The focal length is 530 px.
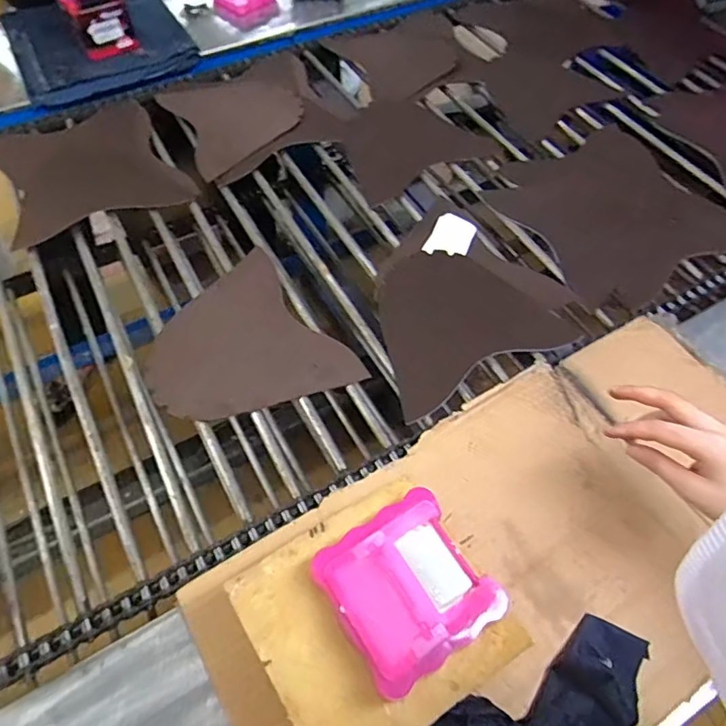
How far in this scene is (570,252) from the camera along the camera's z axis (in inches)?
30.83

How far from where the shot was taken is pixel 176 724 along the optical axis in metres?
0.46

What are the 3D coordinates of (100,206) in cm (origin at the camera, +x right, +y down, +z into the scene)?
(-39.7, -23.6, 80.4)

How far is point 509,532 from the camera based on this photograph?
0.52 meters

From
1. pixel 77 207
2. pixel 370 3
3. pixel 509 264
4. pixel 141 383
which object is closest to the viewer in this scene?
pixel 141 383

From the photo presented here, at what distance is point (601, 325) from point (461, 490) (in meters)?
0.29

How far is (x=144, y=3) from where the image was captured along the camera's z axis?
1.05 metres

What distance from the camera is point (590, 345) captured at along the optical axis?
630 millimetres

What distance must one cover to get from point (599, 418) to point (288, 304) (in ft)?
1.31

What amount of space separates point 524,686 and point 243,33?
3.754 feet

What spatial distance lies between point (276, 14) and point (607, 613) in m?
1.16

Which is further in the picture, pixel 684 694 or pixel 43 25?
pixel 43 25

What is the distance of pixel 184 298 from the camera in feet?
2.33

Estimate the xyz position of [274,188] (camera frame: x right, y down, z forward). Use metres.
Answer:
(-0.136, -0.268, 0.818)

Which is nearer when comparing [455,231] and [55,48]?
[455,231]

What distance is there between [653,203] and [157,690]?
0.86 metres

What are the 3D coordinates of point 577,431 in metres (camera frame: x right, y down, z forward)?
(0.233, 0.075, 0.577)

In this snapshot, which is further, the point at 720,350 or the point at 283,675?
the point at 720,350

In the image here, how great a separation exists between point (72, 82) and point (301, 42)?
0.41m

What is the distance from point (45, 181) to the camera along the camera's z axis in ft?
2.63

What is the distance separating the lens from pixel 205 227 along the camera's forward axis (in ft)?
2.55

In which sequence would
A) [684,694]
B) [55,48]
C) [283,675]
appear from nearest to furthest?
[283,675] < [684,694] < [55,48]

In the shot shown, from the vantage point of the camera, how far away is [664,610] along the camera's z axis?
1.589ft
